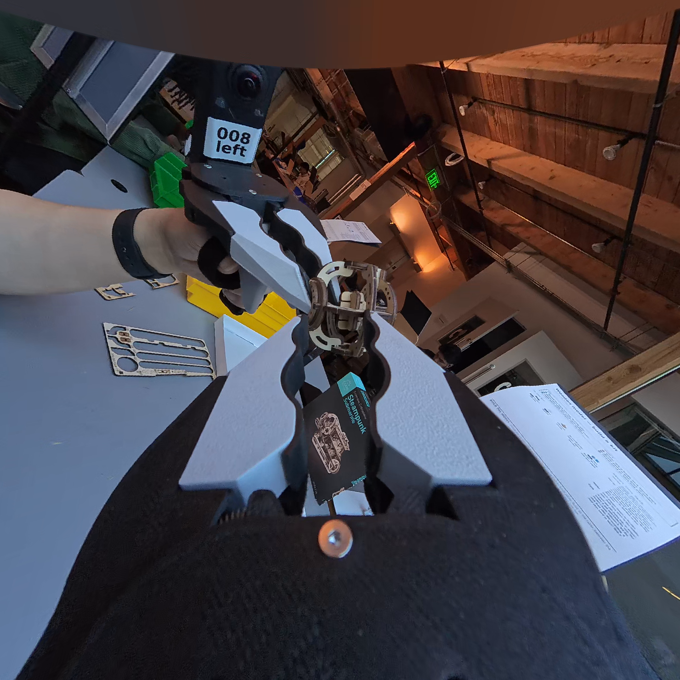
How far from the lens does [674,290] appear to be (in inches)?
122.72

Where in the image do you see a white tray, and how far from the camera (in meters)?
(235,342), 0.648 meters

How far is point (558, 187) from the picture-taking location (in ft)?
10.55

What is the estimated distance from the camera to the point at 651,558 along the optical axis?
8.776 feet

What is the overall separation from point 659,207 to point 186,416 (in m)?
4.05

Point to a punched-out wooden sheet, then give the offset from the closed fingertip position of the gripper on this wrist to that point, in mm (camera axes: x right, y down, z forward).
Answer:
(158, 349), offset (-288, 29, 303)

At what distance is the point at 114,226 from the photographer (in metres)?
0.26

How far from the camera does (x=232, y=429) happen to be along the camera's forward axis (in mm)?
75

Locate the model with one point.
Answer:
(349, 305)

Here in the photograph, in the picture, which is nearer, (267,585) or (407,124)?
(267,585)

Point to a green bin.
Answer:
[165,180]

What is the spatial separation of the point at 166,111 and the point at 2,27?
0.44 meters

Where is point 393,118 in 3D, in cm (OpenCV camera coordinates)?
(87.2, -362.6, 466.9)

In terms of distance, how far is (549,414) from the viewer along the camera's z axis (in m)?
0.55

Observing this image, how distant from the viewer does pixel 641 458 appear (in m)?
3.15

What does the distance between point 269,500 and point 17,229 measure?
0.37 m

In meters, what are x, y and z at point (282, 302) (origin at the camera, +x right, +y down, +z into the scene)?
(-0.176, -0.115, 0.877)

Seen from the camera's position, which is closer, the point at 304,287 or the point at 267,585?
the point at 267,585

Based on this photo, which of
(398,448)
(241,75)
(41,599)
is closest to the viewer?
(398,448)

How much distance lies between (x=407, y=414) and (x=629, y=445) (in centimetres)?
472.3

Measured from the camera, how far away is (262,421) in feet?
0.25

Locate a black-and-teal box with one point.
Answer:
(338, 441)
